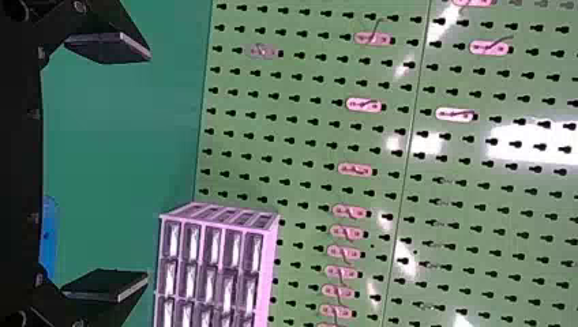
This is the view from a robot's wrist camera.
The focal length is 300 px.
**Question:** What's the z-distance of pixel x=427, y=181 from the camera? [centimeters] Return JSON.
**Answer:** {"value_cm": 66.7}

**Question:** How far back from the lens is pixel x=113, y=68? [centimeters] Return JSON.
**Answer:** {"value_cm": 40.8}

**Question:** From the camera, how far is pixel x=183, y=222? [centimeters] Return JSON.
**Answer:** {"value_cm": 57.5}

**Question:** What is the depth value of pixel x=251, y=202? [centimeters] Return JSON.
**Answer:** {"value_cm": 71.5}

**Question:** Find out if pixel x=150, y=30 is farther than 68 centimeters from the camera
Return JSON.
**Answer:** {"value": false}

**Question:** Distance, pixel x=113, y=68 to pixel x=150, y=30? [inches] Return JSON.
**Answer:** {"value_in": 4.4}

